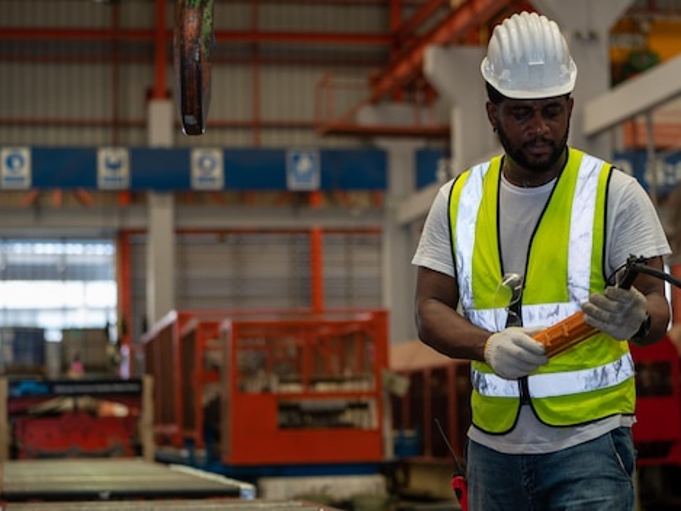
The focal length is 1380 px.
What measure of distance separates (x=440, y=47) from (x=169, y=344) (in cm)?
610

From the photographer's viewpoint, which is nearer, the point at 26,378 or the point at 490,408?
the point at 490,408

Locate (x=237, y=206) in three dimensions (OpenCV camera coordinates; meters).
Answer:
(-1.95, -0.92, 26.09)

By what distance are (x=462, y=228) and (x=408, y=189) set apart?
2097cm

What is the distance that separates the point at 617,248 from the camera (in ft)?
10.1

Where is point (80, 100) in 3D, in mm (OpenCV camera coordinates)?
(-5583, -3324, 29804)

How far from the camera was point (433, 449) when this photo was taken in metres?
16.0

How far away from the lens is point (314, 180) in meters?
23.6

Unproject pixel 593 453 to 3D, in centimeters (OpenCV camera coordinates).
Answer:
(55, 43, 296)

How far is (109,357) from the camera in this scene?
15.5 metres

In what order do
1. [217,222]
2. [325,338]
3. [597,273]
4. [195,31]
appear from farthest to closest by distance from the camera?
1. [217,222]
2. [325,338]
3. [195,31]
4. [597,273]

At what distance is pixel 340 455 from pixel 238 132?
1759cm

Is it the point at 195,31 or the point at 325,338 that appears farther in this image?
the point at 325,338

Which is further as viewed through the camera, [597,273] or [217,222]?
[217,222]

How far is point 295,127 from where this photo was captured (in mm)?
30250

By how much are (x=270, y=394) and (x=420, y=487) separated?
13.6 ft

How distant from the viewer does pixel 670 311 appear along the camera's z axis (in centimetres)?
300

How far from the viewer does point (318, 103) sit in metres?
29.9

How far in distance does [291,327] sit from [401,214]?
433 inches

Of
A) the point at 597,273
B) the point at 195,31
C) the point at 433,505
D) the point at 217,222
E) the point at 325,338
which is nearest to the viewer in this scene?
the point at 597,273

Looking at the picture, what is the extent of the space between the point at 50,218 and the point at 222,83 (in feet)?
19.5

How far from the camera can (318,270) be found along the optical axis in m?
26.5

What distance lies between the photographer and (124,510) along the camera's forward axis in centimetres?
488
